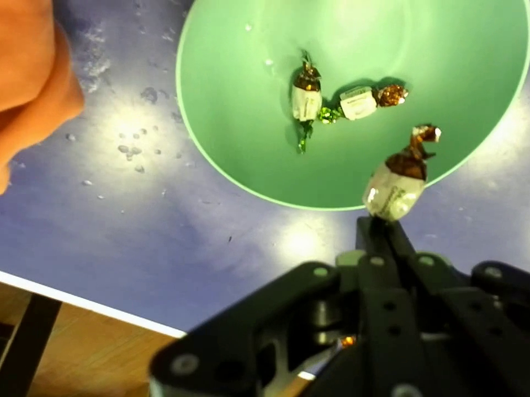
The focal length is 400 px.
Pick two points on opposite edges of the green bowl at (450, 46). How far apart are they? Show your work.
Actual size ≈ 17.0 cm
Opposite edges: (180, 105), (509, 105)
Size in pixels = 509 - 180 = 329 px
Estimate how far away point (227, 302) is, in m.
0.48
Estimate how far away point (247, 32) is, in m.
0.23
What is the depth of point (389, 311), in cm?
9.5
